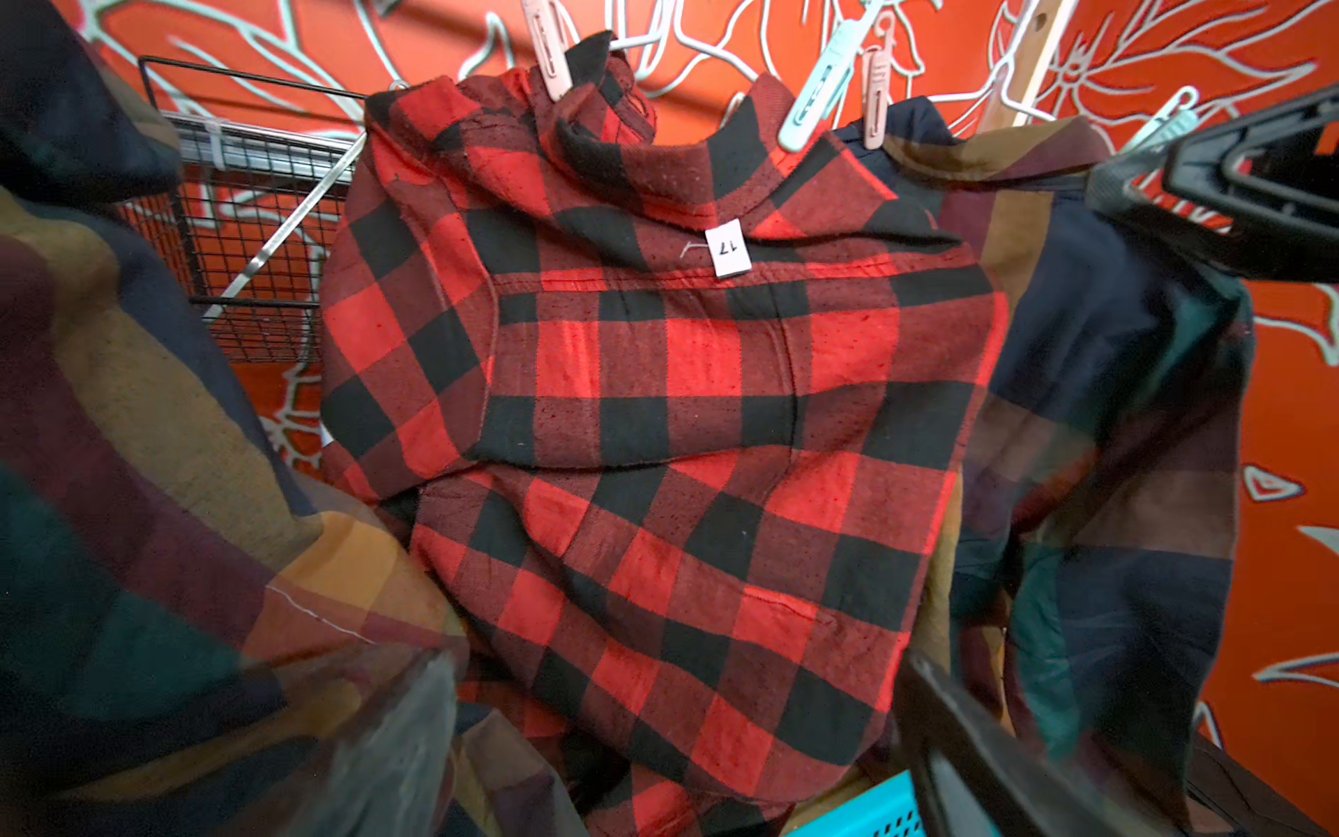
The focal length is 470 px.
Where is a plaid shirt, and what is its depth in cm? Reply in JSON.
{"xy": [676, 446], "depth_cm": 26.6}
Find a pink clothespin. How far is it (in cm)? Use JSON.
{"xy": [876, 59], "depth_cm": 31.2}
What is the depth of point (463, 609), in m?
0.32
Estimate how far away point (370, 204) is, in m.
0.28
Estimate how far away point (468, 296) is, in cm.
27.1
